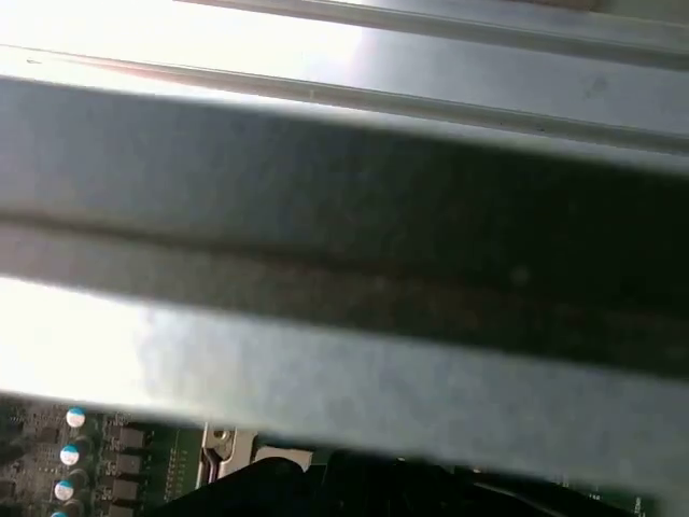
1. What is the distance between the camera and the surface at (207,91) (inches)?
around 8.0 in
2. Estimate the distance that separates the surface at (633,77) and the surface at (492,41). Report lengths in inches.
around 2.7 in
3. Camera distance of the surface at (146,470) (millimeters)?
around 176 mm
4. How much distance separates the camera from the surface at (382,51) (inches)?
around 8.0 in
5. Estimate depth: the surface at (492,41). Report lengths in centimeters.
around 20.2 cm
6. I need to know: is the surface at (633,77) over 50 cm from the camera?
no
